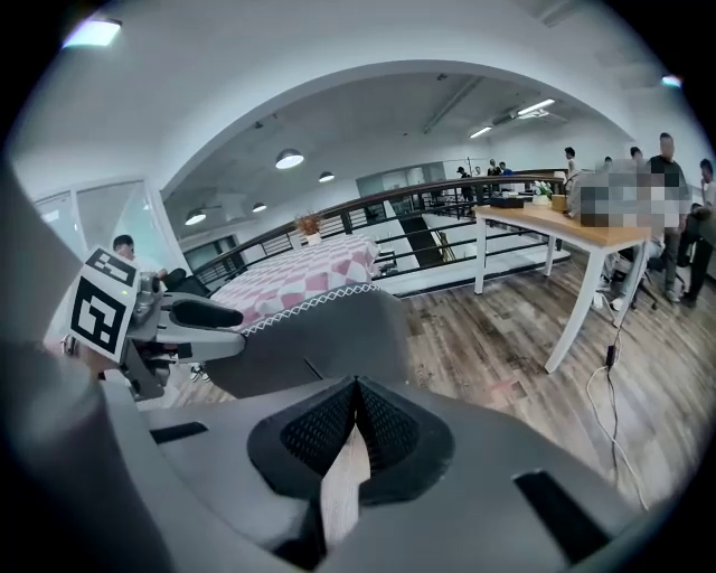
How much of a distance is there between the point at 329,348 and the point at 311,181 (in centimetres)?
639.2

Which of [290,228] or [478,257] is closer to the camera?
[478,257]

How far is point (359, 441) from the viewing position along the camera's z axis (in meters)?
0.677

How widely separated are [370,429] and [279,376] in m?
0.184

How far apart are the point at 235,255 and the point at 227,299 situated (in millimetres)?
1314

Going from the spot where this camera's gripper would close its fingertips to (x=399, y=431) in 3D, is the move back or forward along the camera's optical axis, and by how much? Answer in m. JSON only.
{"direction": "back", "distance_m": 0.040}

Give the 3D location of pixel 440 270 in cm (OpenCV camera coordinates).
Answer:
(86.1, -22.3, 167.6)

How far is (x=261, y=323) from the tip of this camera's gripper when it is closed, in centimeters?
13.6

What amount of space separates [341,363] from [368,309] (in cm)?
9.9

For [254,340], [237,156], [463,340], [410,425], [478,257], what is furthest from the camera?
[237,156]

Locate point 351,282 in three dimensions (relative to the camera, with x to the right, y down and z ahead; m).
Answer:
(-0.027, -0.034, 0.658)

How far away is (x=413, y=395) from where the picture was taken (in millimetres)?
80

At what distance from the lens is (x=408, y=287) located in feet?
5.383

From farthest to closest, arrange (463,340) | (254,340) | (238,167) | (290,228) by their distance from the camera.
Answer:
1. (238,167)
2. (290,228)
3. (463,340)
4. (254,340)

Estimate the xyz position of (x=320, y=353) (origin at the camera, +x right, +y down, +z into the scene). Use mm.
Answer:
(-55, 88, 231)

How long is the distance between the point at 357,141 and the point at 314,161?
1.507 m

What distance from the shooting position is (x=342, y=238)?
43.27 inches

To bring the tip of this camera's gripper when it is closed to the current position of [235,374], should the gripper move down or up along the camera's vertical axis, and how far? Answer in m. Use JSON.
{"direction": "down", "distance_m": 0.063}

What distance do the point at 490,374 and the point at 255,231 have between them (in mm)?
7345

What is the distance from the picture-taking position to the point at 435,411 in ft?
0.207

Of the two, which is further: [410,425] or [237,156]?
[237,156]

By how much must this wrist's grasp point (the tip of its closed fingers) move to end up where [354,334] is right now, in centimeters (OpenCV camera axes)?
(0.0, 1.0, 13.9)

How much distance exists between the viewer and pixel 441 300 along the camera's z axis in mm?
1433

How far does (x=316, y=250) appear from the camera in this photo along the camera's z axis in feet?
3.262

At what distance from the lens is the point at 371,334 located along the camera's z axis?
10.35 inches

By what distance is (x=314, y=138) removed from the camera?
12.077 feet
